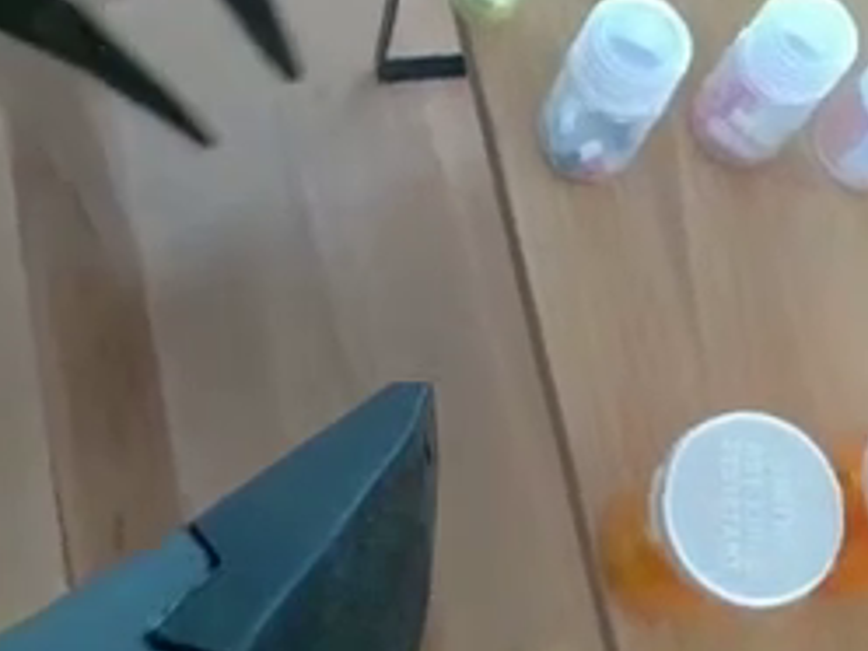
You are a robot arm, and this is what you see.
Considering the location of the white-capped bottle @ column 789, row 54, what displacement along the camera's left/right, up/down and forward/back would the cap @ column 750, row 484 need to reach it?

right 22 millimeters, up 113 millimeters, forward 70 millimeters

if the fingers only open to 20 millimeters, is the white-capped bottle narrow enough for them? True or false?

false

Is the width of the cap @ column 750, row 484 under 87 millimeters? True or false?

true

